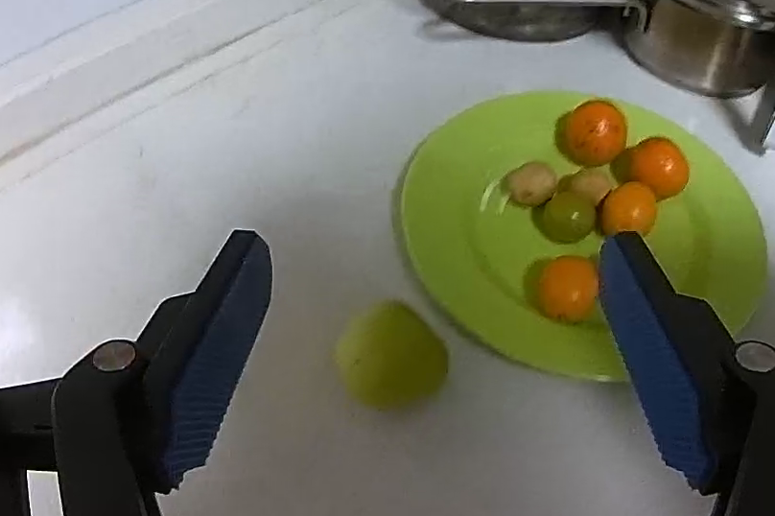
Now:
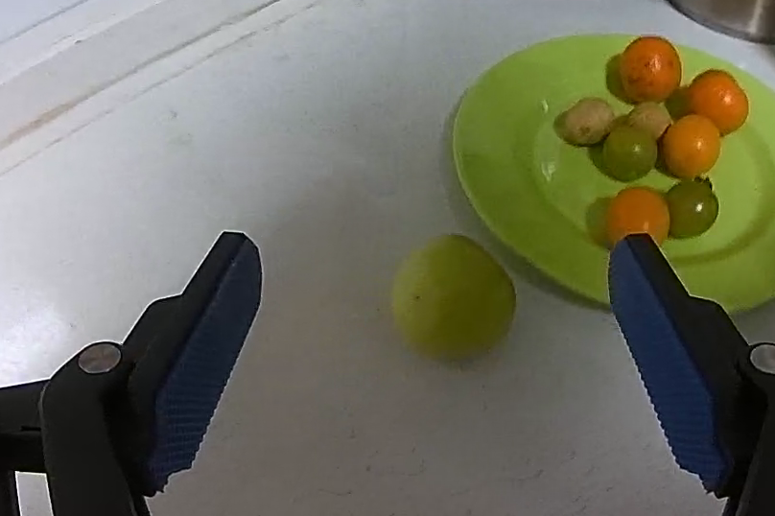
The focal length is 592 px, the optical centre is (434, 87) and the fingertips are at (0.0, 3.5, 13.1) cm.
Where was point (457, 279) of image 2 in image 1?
[395, 343]
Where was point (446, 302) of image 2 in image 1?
[385, 362]
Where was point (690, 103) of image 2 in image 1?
[632, 169]
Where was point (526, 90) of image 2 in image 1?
[474, 150]
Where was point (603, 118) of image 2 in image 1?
[545, 183]
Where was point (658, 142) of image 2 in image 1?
[597, 208]
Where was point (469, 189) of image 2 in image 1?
[413, 250]
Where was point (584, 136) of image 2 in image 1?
[526, 199]
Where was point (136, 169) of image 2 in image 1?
[105, 205]
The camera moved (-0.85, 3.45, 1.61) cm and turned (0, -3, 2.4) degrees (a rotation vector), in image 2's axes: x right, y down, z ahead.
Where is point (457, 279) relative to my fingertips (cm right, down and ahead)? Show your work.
In image 1: (395, 343)
Lens distortion: too large to triangulate
Depth by eye ≈ 21.0 cm
Right of the camera ≈ 0.9 cm
Down from the camera ≈ 7.0 cm
Offset = (right, down, depth) − fingertips = (0.9, 7.0, 21.0) − (0.0, 3.5, 13.1) = (0.9, 3.5, 7.9) cm
If I closed now, would that point be between the fingertips? no
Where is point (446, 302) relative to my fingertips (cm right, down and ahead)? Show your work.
In image 1: (385, 362)
Lens distortion: too large to triangulate
Depth by eye ≈ 20.7 cm
Right of the camera ≈ 0.5 cm
Down from the camera ≈ 7.9 cm
Offset = (right, down, depth) − fingertips = (0.5, 7.9, 20.7) − (0.0, 3.5, 13.1) = (0.5, 4.4, 7.6) cm
If I closed now, would that point be between the fingertips? no
